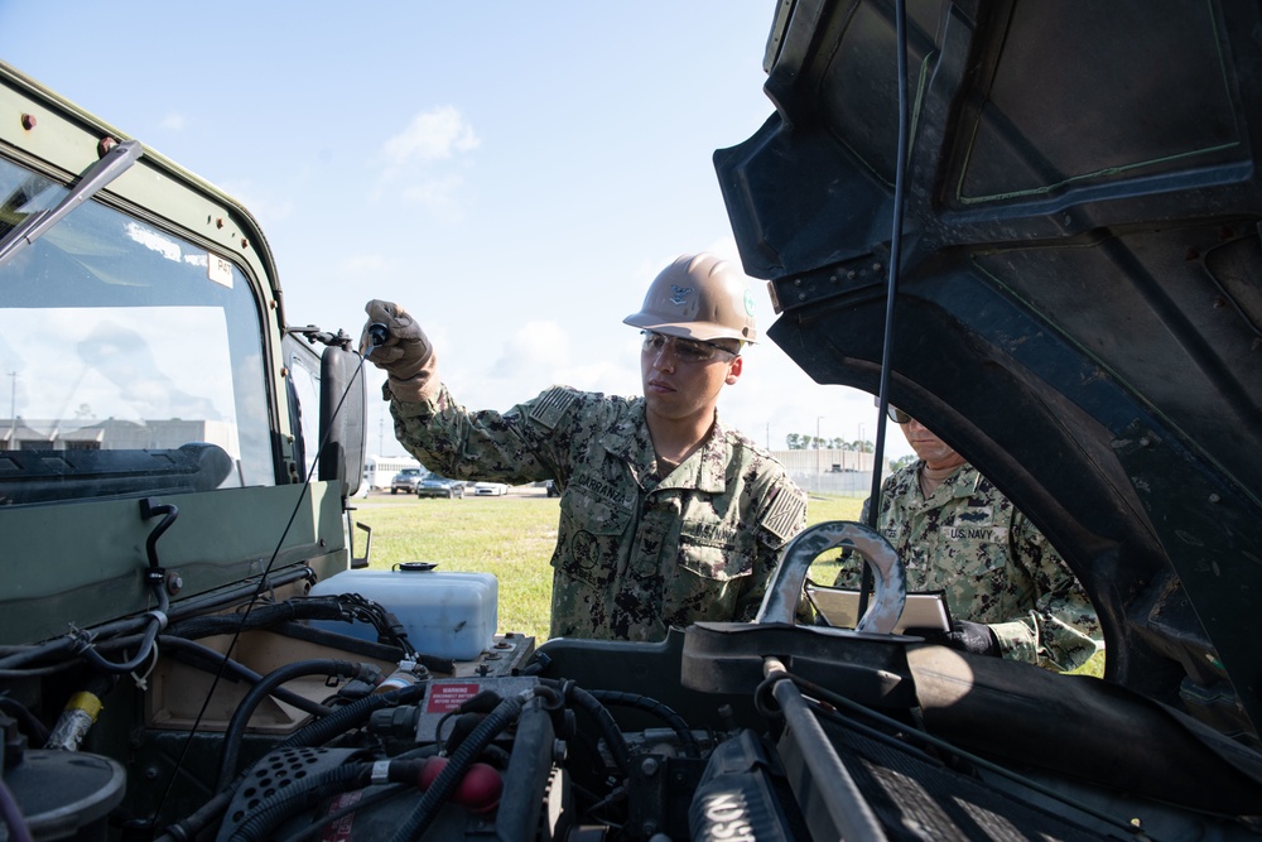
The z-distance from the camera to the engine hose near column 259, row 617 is 1.4 meters.
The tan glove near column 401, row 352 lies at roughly 1.7 meters from the camera.
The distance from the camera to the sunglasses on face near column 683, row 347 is 1.9 meters.
